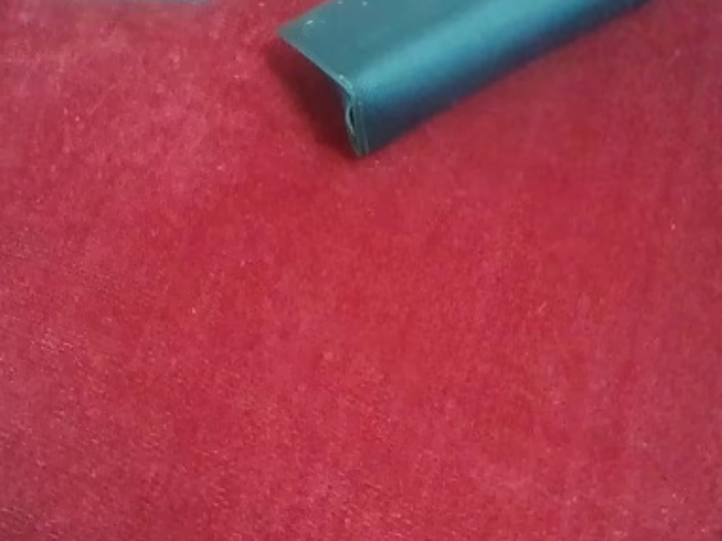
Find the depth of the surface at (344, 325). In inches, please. 17.3 in
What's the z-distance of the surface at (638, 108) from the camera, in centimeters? 51.1 cm
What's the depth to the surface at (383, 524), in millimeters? 391 mm
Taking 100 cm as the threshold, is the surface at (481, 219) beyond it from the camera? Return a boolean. false
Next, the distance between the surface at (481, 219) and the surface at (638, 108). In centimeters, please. 9.5 cm
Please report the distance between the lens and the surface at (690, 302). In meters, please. 0.452 m
